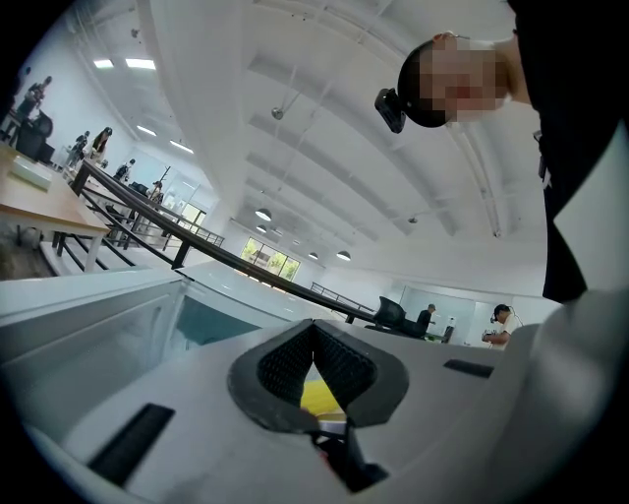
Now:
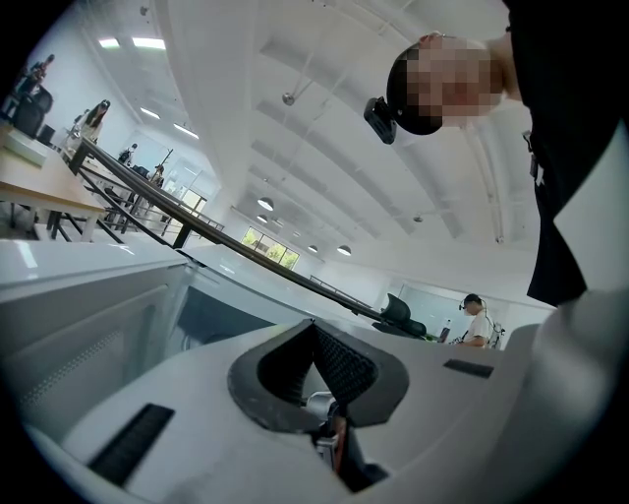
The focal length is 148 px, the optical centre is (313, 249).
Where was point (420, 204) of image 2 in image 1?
[414, 205]
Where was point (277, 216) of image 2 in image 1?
[276, 225]
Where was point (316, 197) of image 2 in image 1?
[313, 205]
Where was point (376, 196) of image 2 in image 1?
[371, 200]
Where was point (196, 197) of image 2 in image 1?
[195, 210]
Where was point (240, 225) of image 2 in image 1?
[240, 236]
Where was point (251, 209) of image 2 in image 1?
[249, 220]
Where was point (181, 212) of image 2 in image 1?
[179, 229]
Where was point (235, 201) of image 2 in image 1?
[234, 213]
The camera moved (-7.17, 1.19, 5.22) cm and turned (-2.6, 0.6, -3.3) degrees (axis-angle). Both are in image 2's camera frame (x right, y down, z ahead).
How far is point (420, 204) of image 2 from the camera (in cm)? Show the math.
Same point in image 1: (414, 205)
Lens distortion: too large to triangulate
Estimated depth ≈ 302.7 cm
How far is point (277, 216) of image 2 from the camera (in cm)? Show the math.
Same point in image 1: (276, 225)
Lens distortion: small
Without the rotation = (276, 225) rotated by (2.6, -0.6, 3.3) degrees = (276, 216)
Shift in x = 276 - 277 = -1 px, too small to triangulate
Estimated depth ≈ 654.7 cm
